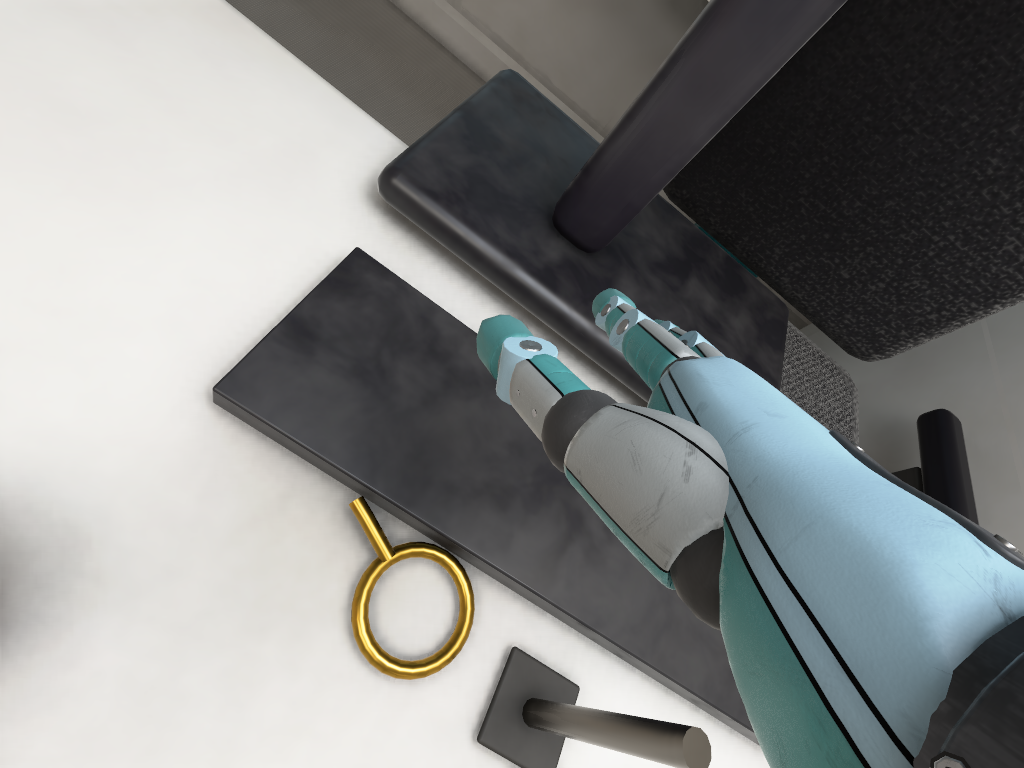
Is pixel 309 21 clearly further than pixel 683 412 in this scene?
Yes

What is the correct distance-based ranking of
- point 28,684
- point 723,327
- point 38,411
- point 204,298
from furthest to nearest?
point 723,327 → point 204,298 → point 38,411 → point 28,684

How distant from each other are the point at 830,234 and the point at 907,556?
105.1 cm

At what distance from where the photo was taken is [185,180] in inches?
14.17

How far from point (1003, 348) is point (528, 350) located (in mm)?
1389

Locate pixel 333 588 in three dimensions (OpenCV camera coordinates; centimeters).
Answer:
(-10.5, 12.1, 29.8)

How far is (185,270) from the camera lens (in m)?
0.334

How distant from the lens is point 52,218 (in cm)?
30.9

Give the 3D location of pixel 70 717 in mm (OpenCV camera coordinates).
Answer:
(-200, 151, 228)

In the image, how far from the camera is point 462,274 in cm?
44.5

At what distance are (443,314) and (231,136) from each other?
21.6cm

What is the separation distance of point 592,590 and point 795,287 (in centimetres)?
91.4

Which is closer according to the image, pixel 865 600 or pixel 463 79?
pixel 865 600

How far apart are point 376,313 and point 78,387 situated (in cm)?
17.4

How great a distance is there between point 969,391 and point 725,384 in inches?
52.44

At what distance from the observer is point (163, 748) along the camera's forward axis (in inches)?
9.36

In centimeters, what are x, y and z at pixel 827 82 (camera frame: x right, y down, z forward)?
(48.1, -45.9, 76.8)

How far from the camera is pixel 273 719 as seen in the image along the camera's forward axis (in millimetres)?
261

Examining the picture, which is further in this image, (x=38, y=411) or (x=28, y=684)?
(x=38, y=411)

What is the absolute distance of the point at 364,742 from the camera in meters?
0.275

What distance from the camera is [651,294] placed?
19.15 inches

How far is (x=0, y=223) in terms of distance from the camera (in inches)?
11.62

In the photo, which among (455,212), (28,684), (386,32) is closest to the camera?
(28,684)
